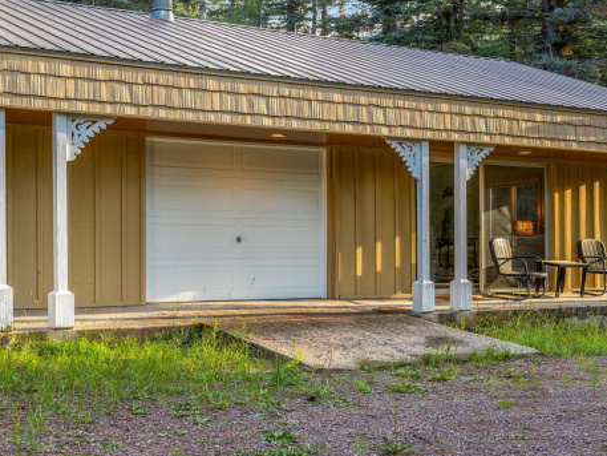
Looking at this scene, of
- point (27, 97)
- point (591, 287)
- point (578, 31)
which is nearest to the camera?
point (27, 97)

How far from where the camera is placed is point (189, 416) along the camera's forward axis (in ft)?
15.5

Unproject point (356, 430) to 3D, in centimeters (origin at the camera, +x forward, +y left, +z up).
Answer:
(451, -28, -108)

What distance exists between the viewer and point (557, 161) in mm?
11723

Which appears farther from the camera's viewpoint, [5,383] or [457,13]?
[457,13]

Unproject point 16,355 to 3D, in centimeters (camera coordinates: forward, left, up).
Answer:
(624, 216, -96)

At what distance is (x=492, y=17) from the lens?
21.0 m

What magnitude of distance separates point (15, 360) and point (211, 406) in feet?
6.16

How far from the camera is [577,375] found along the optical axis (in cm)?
644

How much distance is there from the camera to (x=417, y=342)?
7.54m

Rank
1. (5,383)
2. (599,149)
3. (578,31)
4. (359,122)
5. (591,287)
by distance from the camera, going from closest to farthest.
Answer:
(5,383), (359,122), (599,149), (591,287), (578,31)

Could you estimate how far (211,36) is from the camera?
9.61 m

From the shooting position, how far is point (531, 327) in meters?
8.95

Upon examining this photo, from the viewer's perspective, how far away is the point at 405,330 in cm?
808

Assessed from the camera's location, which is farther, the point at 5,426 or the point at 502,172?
the point at 502,172

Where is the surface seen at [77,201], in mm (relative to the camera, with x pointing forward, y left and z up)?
(8628, 2332, 274)

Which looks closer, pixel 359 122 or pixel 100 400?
pixel 100 400

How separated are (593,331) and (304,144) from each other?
3.86 m

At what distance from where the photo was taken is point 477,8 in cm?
2122

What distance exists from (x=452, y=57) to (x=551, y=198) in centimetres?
271

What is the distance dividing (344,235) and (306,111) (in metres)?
2.64

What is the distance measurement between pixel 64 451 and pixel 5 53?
3.87 metres

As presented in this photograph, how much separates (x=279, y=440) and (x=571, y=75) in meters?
16.7
